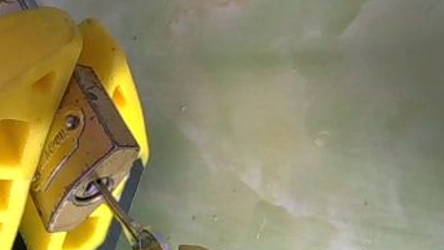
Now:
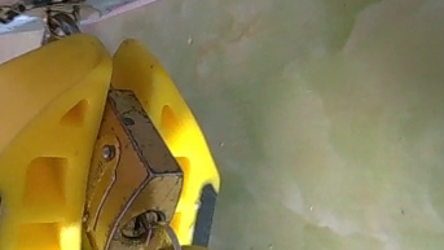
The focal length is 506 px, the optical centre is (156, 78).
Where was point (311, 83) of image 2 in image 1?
[297, 62]
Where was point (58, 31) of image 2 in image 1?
moved
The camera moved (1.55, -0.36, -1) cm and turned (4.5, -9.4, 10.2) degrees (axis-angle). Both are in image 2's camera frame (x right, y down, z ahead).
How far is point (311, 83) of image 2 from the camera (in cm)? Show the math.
Same point in image 1: (297, 62)
Lens distortion: small
Corrected for the turn = (297, 62) rotated by (-4.5, 9.4, -10.2) degrees = (389, 68)
Disparity in x = 389 - 311 = 78 px
Pixels from centre = 389 - 156 = 233 px
Depth = (focal length * move right - pixels from centre * move ahead) / disparity = (506 * 1.55 - 233 * (-1)) / 78 = (784.3 - (-233)) / 78 = 1017.3 / 78 = 13.0 cm
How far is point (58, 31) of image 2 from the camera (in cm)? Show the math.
Same point in image 1: it moved, so can't triangulate
Depth by eye ≈ 12.9 cm
